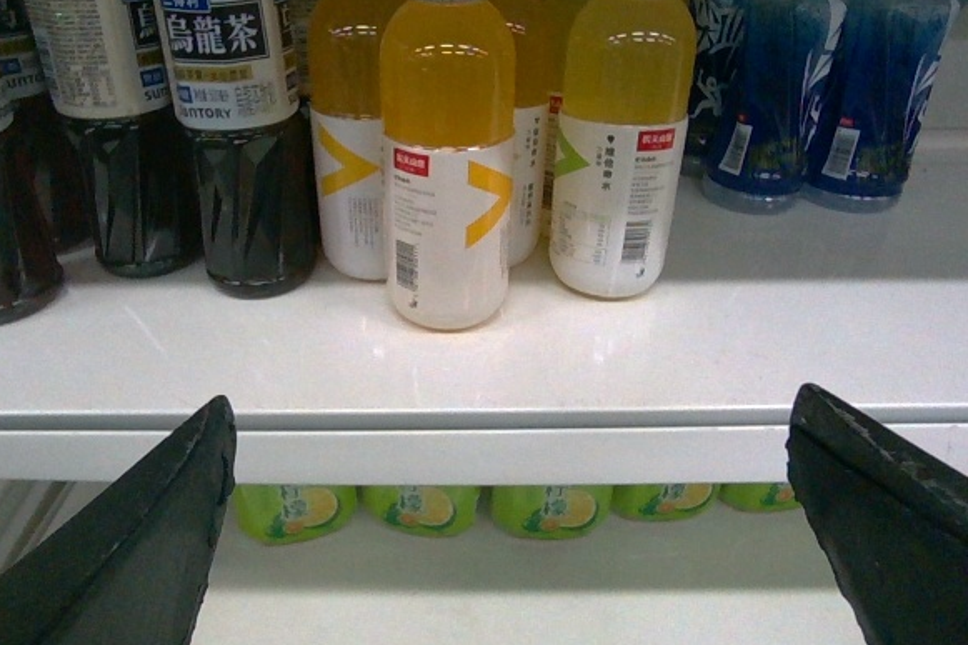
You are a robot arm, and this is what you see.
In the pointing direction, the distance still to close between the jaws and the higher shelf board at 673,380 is 0.175 meters.
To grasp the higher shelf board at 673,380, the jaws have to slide right.
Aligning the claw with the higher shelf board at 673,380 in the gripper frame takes 0.097 meters to the right and 0.139 meters down.
